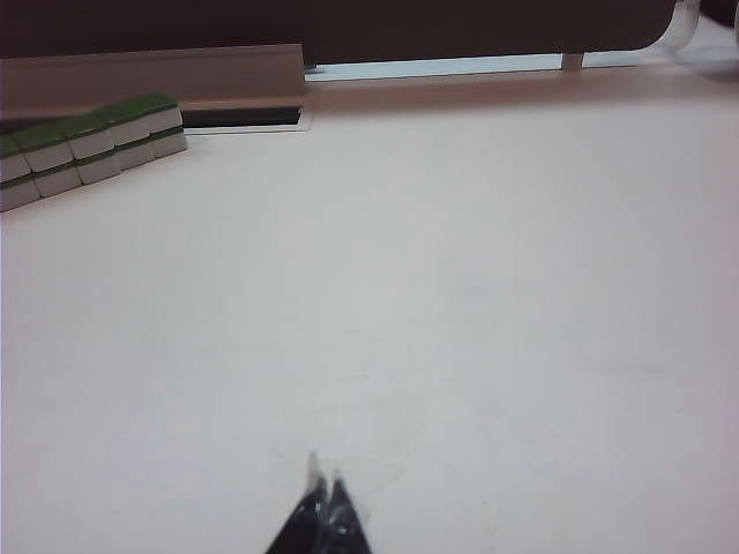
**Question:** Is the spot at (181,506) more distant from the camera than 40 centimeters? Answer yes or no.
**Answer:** No

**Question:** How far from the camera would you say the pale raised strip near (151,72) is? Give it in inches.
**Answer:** Depth: 23.6 inches.

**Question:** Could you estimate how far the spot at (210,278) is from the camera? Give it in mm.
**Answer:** It's about 338 millimeters away.

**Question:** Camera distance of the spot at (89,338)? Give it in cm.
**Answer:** It's about 29.7 centimeters away.

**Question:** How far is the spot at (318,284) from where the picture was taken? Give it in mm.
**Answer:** That's 328 millimeters.

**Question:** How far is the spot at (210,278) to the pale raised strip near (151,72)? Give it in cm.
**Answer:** Close to 38.1 centimeters.

